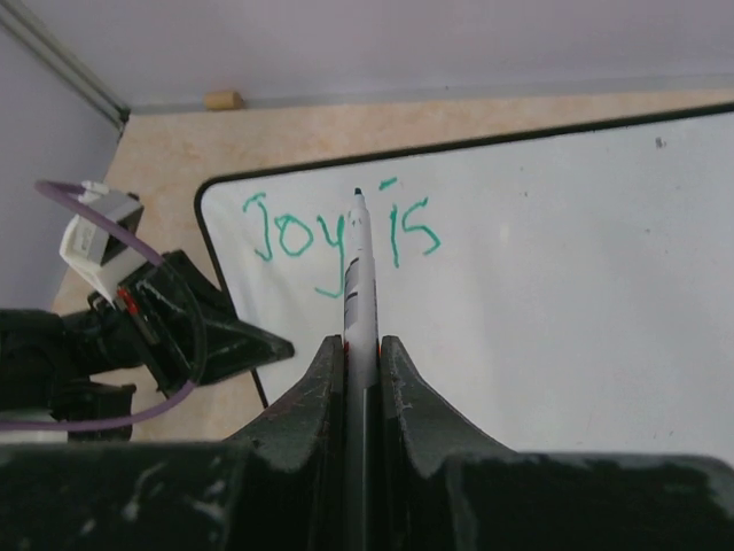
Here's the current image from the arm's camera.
Roughly how far is the surface at (170, 170) from the surface at (219, 139) in the actual scene, in meters? A rough figure will do. Answer in a sentence.
Answer: That's roughly 0.08 metres.
Check which of the surface at (120, 214) and the white marker seen at (357, 280) is farther from the camera. Answer in a sentence.
Answer: The surface at (120, 214), it's more distant.
The surface at (219, 139) — depth, in meters? A rough figure will do. Answer in a sentence.
Answer: I'd say 0.70 metres.
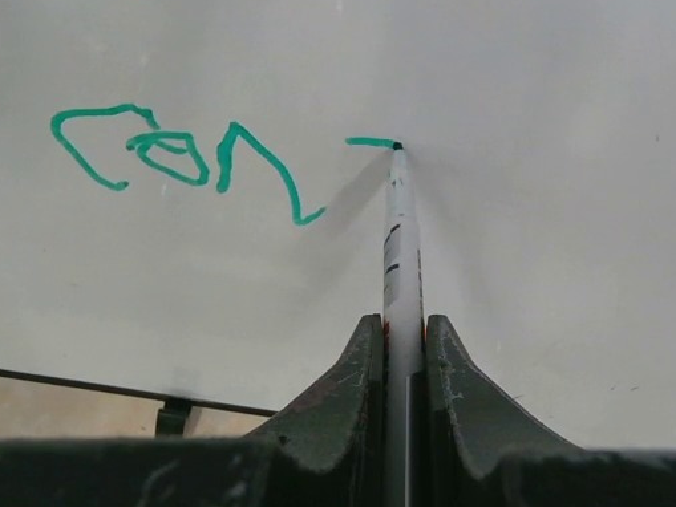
Roughly how far is the marker seen at (399, 223) from the surface at (245, 362) in the actual scene, in meters? A rough figure will do. Answer in a sentence.
Answer: That's roughly 0.14 metres.
Check which of the marker seen at (399, 223) and the surface at (522, 315) is farther from the camera. Answer in a sentence.
Answer: The surface at (522, 315), it's more distant.
The surface at (245, 100) — depth, in meters? A rough figure will do. Answer in a sentence.
Answer: I'd say 0.18 metres.
